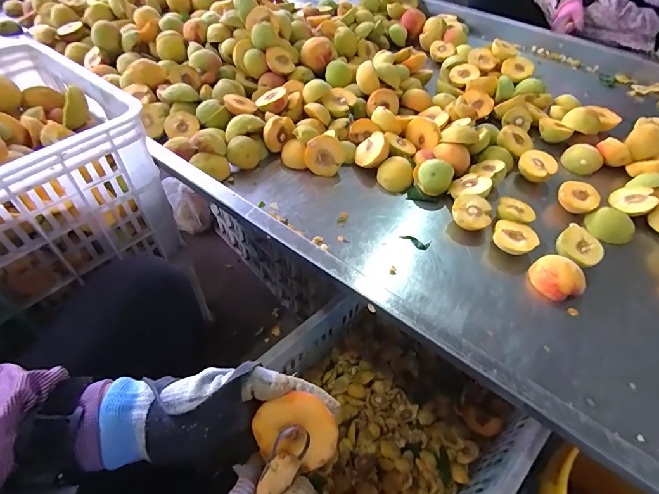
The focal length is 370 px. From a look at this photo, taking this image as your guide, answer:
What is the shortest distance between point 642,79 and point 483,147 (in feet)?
2.29

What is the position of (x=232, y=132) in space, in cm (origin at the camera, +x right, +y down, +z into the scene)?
(-17.4, -20.5, 65.8)

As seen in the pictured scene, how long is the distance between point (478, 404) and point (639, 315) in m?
0.34

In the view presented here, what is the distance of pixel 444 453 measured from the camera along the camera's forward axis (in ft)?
2.12

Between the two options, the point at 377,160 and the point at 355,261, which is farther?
the point at 377,160

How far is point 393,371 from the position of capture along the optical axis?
721mm

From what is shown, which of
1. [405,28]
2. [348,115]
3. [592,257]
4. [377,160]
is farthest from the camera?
[405,28]

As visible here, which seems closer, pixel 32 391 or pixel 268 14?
pixel 32 391

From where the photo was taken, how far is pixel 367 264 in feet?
1.77

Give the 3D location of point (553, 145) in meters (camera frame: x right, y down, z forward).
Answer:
(0.478, -0.217, 0.785)

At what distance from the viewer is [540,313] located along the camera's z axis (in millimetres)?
501

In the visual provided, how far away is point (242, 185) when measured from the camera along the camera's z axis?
2.103 feet

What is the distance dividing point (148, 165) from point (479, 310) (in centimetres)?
51.5

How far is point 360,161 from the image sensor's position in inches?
26.13

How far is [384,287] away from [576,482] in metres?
0.59

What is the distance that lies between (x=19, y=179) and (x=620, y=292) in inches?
31.00

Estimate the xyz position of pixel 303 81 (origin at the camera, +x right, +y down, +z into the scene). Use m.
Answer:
(-0.054, -0.352, 0.781)

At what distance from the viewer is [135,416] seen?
0.940 feet

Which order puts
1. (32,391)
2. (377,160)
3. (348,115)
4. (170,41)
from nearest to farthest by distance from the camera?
1. (32,391)
2. (377,160)
3. (348,115)
4. (170,41)

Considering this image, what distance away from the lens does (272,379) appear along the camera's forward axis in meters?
0.30

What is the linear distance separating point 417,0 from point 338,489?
4.364 feet

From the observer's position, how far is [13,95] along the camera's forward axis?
58.9 cm

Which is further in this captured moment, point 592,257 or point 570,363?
point 592,257
